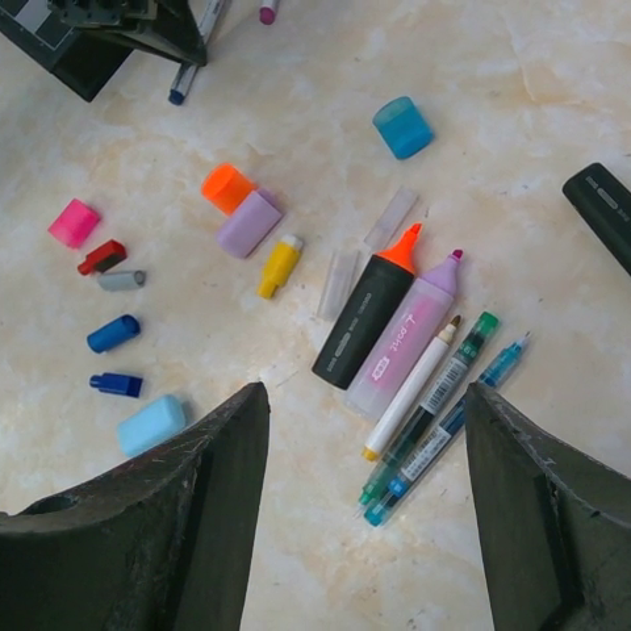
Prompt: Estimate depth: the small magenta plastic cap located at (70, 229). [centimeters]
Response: ~40.4 centimeters

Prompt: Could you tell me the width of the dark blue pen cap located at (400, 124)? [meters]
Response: ~0.025 meters

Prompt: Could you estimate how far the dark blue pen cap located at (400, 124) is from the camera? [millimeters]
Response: ~335 millimeters

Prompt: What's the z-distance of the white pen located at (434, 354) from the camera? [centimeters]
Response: ~29.4 centimeters

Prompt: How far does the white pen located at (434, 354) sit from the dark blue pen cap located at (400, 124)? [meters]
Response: ~0.140 meters

